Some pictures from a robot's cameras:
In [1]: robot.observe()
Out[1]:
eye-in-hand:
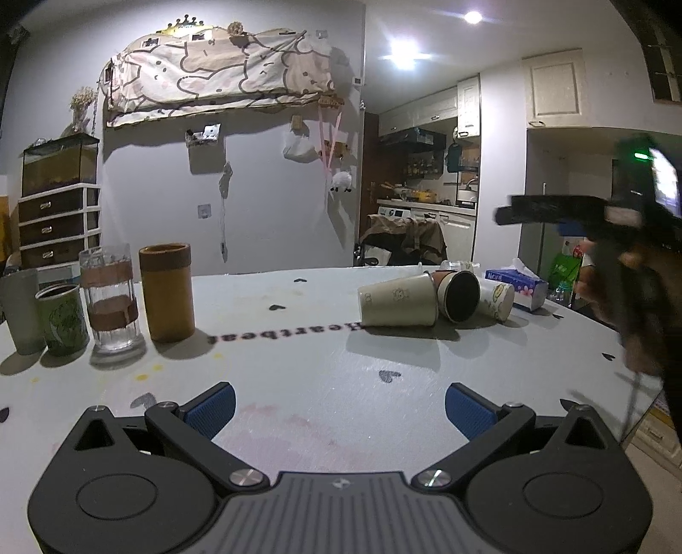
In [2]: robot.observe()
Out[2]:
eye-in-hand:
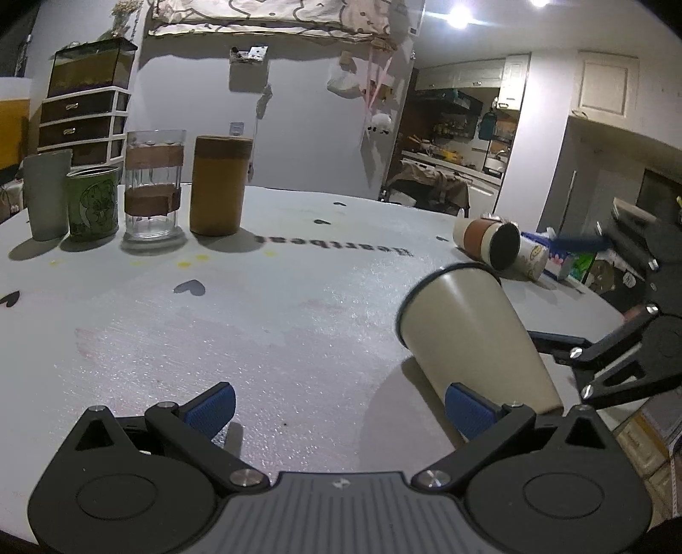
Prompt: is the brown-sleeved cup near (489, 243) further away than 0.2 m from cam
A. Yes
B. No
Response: A. Yes

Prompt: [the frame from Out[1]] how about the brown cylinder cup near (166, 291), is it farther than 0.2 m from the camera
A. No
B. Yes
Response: B. Yes

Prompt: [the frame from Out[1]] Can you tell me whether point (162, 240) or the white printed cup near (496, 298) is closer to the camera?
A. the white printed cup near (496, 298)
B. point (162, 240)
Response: A. the white printed cup near (496, 298)

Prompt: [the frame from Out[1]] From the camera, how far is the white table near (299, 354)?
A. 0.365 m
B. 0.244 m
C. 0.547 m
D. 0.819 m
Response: A. 0.365 m

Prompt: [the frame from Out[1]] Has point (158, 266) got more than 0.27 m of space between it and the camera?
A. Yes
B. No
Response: A. Yes

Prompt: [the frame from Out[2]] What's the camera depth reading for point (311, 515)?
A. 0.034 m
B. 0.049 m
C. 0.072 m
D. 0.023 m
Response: B. 0.049 m

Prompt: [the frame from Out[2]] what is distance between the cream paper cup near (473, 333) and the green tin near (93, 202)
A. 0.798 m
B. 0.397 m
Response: B. 0.397 m

